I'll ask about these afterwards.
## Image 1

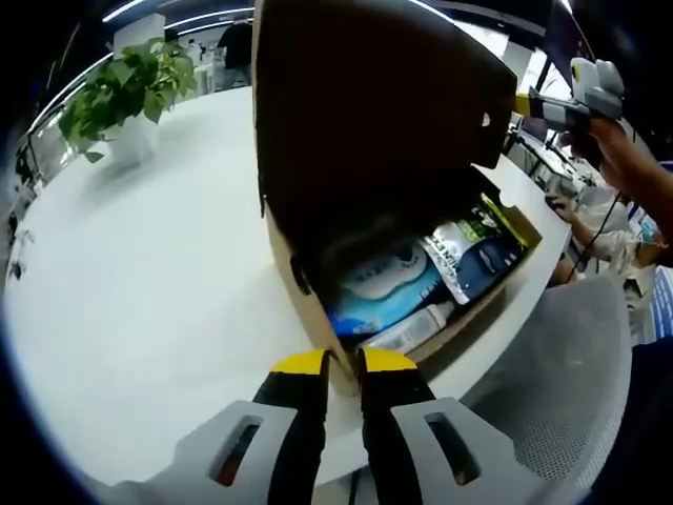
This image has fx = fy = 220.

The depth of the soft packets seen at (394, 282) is twenty centimetres.
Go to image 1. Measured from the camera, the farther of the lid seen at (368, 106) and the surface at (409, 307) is the surface at (409, 307).
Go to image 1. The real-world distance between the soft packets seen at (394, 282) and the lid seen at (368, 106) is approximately sixteen centimetres.
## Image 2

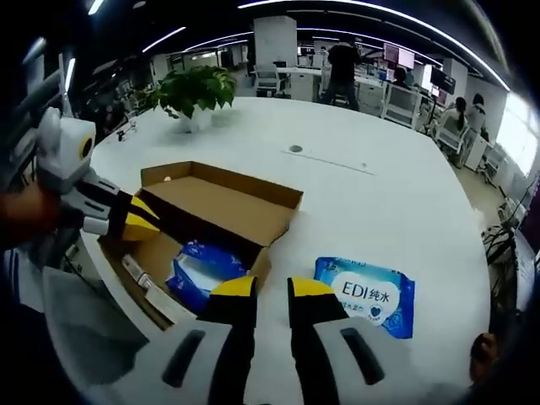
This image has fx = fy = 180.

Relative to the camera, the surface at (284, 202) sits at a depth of thirty-five centimetres.
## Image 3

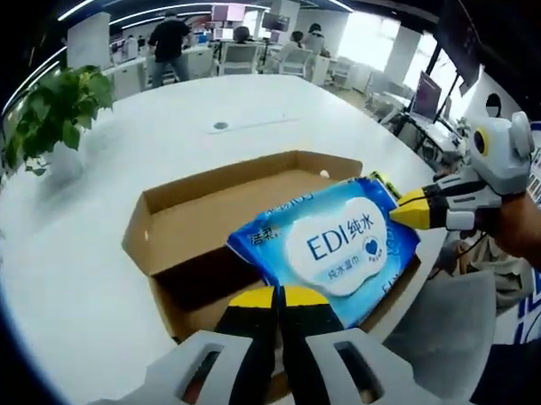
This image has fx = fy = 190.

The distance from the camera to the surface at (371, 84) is three hundred thirty-eight centimetres.
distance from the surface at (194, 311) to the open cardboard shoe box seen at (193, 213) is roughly thirteen centimetres
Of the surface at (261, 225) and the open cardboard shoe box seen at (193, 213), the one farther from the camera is the open cardboard shoe box seen at (193, 213).
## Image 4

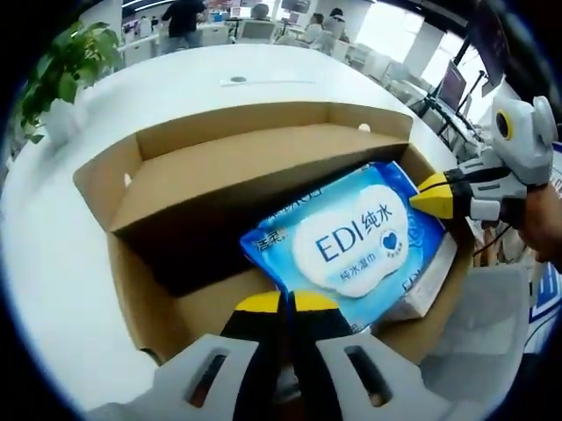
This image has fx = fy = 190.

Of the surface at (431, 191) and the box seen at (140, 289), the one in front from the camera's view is the box seen at (140, 289).
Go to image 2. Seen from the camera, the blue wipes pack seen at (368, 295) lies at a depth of nineteen centimetres.
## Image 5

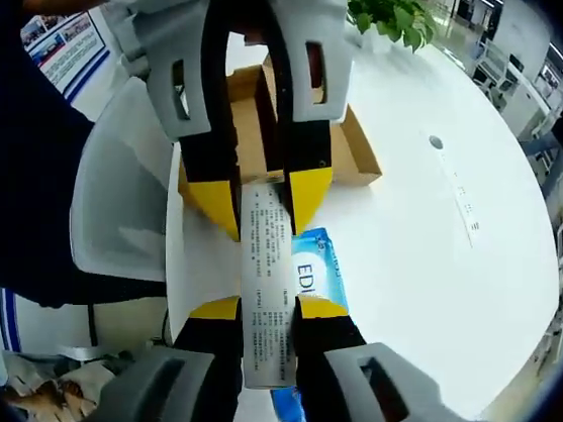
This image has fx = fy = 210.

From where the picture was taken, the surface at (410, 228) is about thirty-two centimetres away.
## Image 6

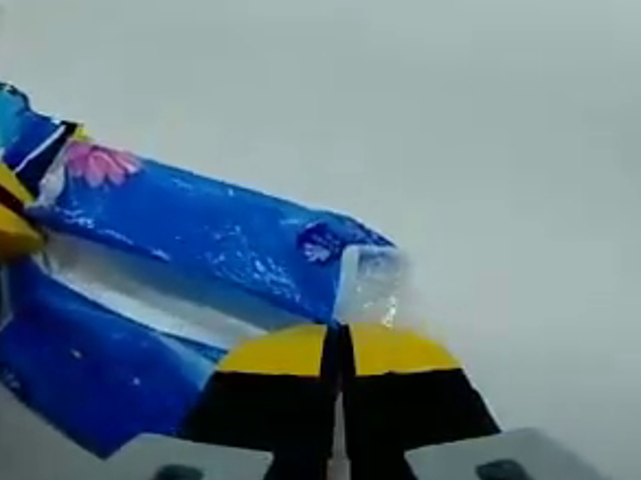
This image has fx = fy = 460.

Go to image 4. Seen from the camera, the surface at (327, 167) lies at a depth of thirteen centimetres.
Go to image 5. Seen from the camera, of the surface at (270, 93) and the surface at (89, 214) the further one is the surface at (270, 93).
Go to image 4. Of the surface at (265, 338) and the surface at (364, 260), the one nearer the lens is the surface at (265, 338).
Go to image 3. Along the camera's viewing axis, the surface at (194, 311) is twenty centimetres out.
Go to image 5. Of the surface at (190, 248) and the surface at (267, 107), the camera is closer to the surface at (190, 248).
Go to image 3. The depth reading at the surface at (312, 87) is eighty-nine centimetres.
